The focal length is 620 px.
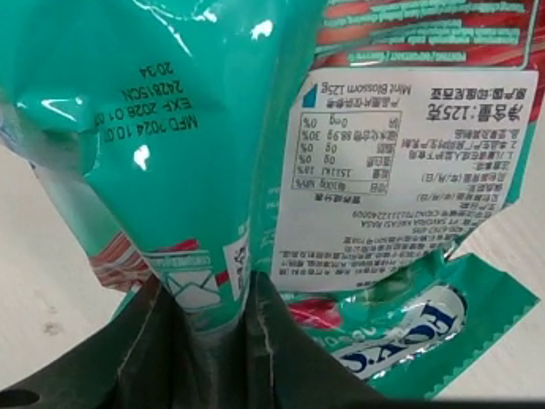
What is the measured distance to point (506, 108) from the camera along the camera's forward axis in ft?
0.413

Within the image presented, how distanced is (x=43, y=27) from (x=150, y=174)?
26mm

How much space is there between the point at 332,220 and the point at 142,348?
52mm

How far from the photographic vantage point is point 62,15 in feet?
0.281

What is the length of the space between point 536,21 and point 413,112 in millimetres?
30

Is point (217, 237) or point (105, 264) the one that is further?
point (105, 264)

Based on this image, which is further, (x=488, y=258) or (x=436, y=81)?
(x=488, y=258)

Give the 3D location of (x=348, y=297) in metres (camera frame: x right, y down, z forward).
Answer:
(0.017, 0.022, 0.144)

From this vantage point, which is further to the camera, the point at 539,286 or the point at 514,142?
the point at 539,286

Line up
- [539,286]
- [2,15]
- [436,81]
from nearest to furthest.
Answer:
1. [2,15]
2. [436,81]
3. [539,286]

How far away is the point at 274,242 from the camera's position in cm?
13.3

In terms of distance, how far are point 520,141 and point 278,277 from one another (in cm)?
5.8

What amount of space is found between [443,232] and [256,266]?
4.1 centimetres

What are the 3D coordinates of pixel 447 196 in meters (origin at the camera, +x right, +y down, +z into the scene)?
(0.037, -0.002, 0.132)

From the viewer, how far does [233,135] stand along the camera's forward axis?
0.310 ft

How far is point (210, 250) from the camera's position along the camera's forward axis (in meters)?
0.105

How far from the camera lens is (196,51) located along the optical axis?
0.088 meters

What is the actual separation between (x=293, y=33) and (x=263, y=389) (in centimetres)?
5.4

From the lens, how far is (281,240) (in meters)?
0.133

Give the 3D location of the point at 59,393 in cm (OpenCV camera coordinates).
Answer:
(-2.6, 2.3, 7.4)

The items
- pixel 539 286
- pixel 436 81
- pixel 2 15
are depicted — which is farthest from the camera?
pixel 539 286

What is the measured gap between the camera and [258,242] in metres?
0.133

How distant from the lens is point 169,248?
0.103m
